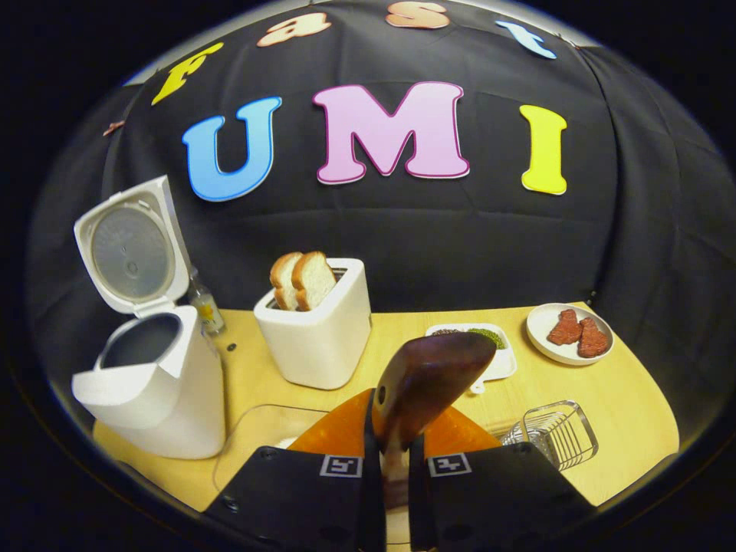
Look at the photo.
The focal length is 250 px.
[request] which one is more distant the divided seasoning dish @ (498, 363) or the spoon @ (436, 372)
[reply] The divided seasoning dish is further.
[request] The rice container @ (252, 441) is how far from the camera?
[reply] Roughly 24.1 centimeters.
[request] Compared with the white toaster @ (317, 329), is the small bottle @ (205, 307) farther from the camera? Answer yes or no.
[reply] Yes.
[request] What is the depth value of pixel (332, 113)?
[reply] Somewhere near 45.8 centimeters.
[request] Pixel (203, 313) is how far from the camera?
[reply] That's 47.4 centimeters.
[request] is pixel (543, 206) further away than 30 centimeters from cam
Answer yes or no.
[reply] Yes.
